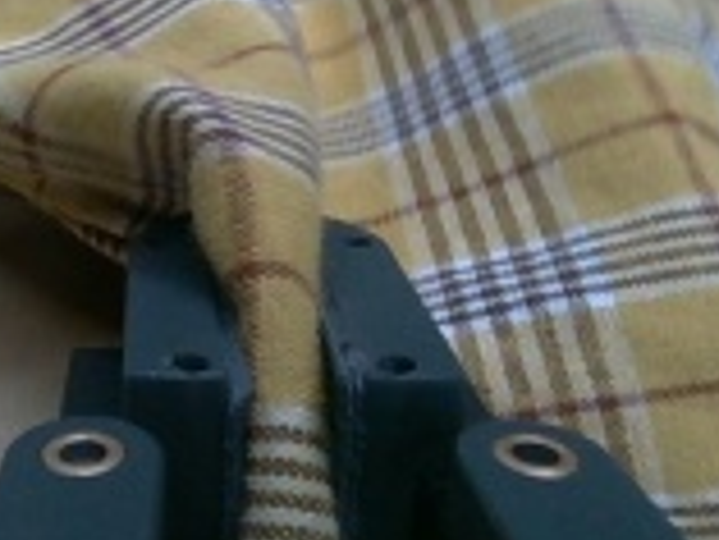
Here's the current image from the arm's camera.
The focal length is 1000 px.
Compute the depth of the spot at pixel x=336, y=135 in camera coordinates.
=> 13.6 centimetres
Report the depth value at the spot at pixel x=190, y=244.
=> 10.0 centimetres
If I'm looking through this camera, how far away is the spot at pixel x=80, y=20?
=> 12.4 centimetres
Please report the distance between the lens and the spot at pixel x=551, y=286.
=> 10.9 centimetres
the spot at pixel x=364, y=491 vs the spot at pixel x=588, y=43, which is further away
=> the spot at pixel x=588, y=43
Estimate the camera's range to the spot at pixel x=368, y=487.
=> 8.1 centimetres
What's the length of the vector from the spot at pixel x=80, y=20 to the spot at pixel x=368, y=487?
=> 7.5 centimetres
